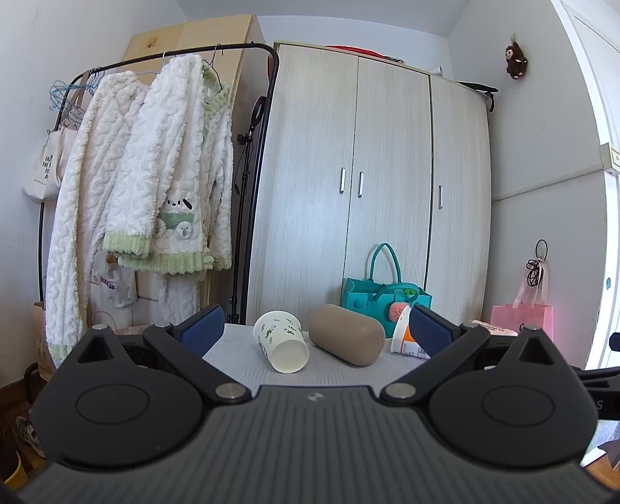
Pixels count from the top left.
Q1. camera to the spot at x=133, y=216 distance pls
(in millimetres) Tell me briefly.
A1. The camera is separated from the spot at x=133, y=216 by 543 millimetres.

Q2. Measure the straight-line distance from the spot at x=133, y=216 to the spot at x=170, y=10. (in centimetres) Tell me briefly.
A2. The Euclidean distance from the spot at x=133, y=216 to the spot at x=170, y=10 measures 196.2 centimetres.

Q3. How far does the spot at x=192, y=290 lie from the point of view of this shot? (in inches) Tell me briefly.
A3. From where the picture was taken, the spot at x=192, y=290 is about 38.8 inches away.

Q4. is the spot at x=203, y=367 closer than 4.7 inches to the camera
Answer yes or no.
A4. Yes

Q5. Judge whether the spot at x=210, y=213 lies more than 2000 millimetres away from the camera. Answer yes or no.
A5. No

